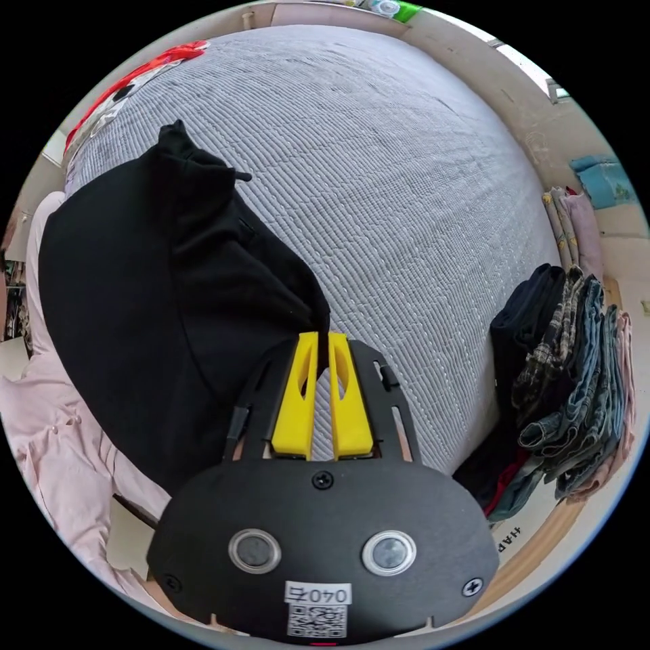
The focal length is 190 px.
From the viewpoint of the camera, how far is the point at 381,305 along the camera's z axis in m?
0.228

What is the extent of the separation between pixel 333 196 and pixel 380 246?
85 millimetres

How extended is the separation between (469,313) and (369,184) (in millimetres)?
262

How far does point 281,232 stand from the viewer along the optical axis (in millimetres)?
187

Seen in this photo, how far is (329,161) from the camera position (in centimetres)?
19.2

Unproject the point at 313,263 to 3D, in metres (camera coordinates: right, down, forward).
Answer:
(-0.014, -0.075, 0.200)

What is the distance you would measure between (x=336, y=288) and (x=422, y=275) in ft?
0.435

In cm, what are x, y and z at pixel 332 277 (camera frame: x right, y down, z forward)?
(0.7, -6.0, 20.7)

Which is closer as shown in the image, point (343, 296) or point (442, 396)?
point (343, 296)

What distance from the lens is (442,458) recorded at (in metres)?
0.299

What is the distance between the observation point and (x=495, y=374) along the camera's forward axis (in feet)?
1.043

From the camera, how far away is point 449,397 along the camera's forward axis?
277 mm

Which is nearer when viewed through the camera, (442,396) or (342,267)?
(342,267)

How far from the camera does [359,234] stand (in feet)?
0.696

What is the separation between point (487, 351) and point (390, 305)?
26.1 centimetres

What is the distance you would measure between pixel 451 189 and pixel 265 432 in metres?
0.439

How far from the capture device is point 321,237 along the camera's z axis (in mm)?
200

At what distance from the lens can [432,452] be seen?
0.283 metres

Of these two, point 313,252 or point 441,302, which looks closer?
point 313,252

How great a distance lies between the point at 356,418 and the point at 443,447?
1.223ft

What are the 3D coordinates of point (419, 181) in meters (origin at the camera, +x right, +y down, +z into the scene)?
(0.152, -0.244, 0.230)
